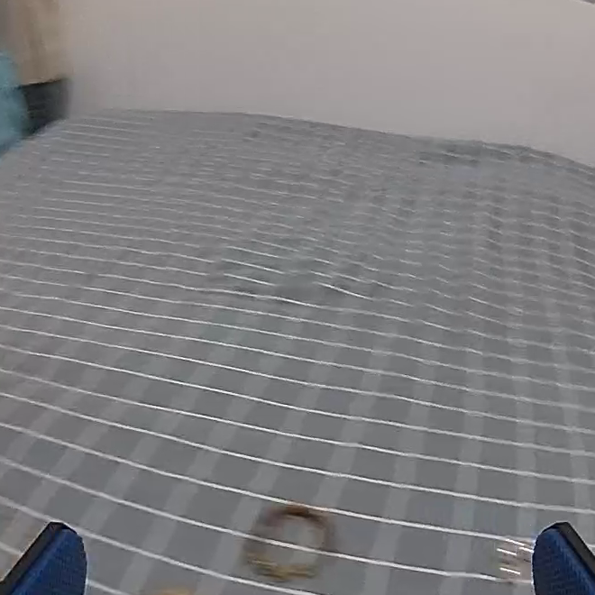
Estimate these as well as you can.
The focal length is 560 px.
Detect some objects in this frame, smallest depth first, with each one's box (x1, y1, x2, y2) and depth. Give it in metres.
- clear plastic hair clip: [496, 538, 533, 581]; 0.357 m
- brown bracelet: [243, 504, 334, 581]; 0.368 m

